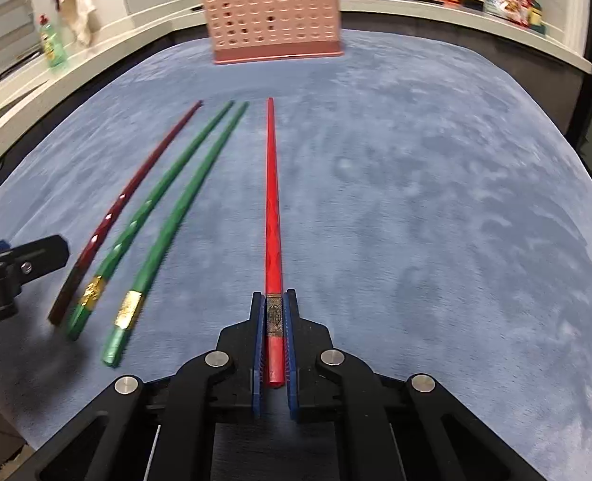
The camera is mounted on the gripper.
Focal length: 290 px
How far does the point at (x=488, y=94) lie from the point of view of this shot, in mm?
261 millimetres
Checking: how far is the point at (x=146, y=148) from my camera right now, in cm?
21.8 centimetres
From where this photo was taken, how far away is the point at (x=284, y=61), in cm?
33.1 centimetres
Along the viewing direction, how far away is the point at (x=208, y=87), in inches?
11.5 inches
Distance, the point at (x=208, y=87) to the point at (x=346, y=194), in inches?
9.2 inches
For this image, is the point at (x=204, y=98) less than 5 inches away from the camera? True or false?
false
